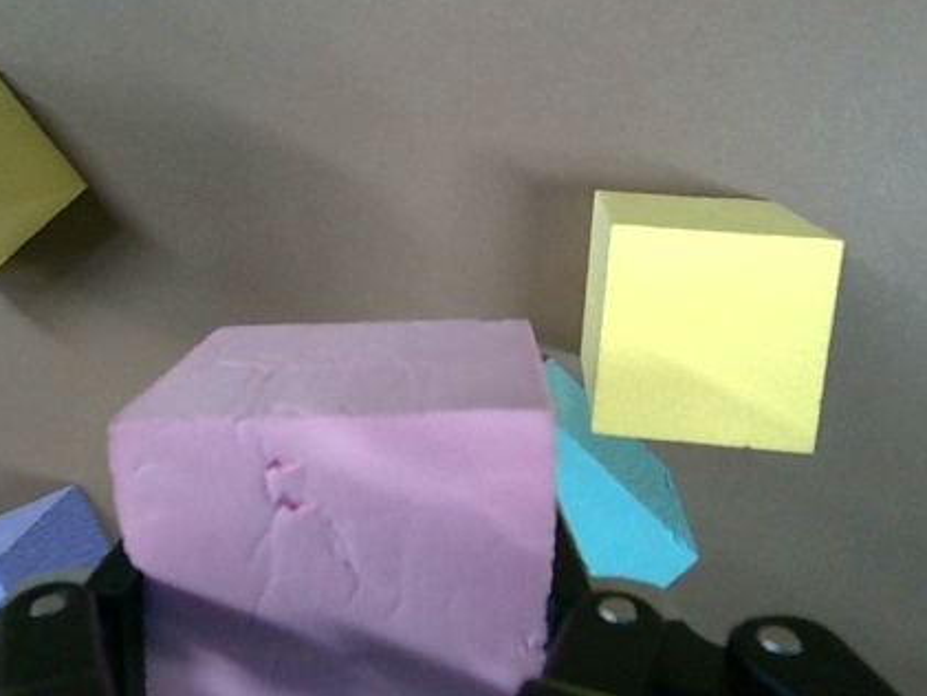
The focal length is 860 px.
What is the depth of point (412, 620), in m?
0.116
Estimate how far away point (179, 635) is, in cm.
12.0
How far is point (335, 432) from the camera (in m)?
0.113
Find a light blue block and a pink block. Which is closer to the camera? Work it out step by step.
Light blue block: at (56, 534), depth: about 31.8 cm
Pink block: at (340, 501), depth: about 11.5 cm
Depths: 11.5 < 31.8
Closer to the camera: pink block
